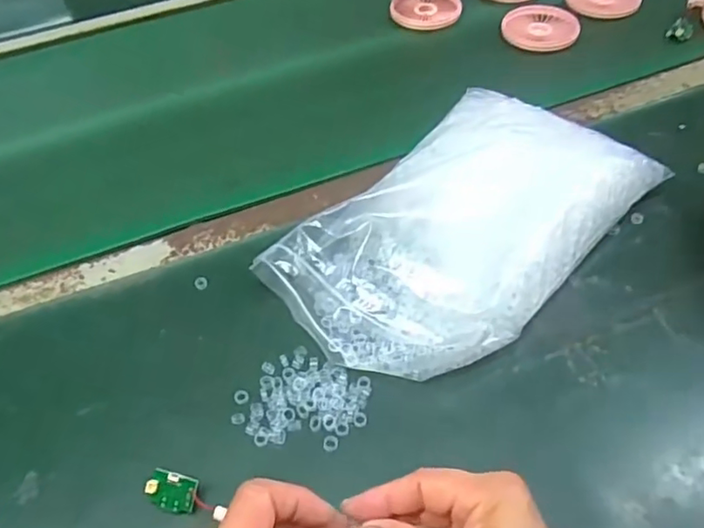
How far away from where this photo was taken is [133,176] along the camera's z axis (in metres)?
0.575

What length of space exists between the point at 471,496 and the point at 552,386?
0.164 metres

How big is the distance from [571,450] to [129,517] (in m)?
0.293

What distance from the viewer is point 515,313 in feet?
1.380

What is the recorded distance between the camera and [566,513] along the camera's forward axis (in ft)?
1.232

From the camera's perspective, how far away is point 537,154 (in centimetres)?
45.7

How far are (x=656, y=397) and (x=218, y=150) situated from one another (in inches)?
17.20

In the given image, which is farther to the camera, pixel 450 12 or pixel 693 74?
pixel 450 12

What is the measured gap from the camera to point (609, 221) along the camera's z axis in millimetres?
467

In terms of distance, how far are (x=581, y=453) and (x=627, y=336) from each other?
0.329 feet

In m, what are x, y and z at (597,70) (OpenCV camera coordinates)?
(0.277, -0.219, 0.656)

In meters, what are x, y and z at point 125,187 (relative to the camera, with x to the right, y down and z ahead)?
(-0.224, -0.075, 0.571)

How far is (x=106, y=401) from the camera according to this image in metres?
0.416

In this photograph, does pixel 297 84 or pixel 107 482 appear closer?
pixel 107 482

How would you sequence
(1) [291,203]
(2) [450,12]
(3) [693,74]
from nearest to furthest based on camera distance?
(1) [291,203]
(3) [693,74]
(2) [450,12]

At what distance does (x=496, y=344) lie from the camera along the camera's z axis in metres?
0.418

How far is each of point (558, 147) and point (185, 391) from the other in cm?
34.2

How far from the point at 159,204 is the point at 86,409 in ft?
0.704

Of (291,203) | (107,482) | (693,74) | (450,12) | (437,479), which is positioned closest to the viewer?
(437,479)

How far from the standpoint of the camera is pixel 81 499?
381 mm

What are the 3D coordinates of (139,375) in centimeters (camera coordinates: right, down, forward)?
(-15.6, 8.2, 42.9)

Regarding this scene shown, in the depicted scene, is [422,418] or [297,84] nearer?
[422,418]

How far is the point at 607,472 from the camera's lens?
37.8 cm
